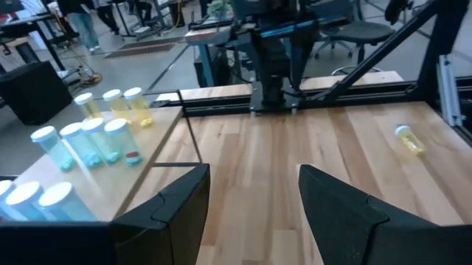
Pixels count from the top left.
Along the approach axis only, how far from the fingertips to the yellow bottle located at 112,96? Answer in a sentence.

That'd be 27.1 cm.

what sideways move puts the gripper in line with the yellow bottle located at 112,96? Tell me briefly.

Maybe 20.6 cm left.

